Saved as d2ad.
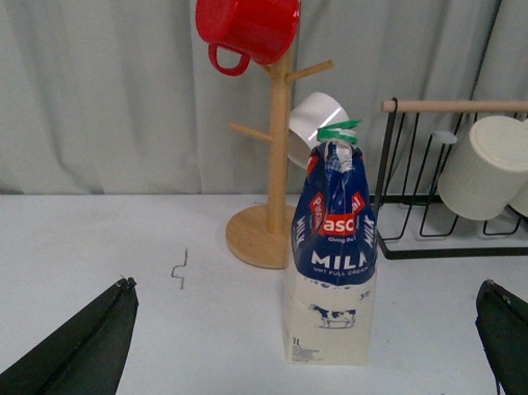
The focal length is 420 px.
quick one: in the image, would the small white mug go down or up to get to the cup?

up

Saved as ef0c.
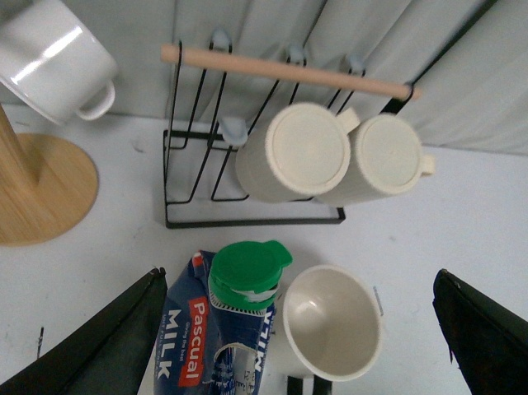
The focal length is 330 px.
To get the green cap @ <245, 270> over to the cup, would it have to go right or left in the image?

left

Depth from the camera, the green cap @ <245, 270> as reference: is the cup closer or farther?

farther

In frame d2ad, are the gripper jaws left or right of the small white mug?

left

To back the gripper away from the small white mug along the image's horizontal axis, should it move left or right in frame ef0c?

left

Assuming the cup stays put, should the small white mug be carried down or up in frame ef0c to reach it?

up

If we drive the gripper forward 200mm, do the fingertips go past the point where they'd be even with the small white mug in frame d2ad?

No.

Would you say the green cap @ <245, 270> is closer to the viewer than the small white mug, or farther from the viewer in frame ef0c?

closer

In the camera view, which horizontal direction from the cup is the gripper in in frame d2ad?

right

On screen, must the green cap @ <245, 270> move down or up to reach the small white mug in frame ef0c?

up

